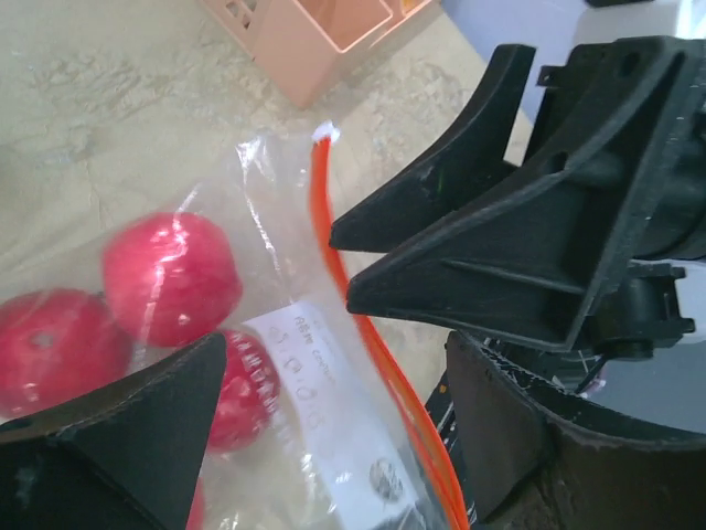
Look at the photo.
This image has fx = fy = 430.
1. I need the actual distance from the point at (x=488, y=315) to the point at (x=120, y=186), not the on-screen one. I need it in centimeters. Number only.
28.9
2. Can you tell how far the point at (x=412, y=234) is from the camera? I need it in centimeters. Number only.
20.6
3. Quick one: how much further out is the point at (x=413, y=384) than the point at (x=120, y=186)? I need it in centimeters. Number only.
8.7
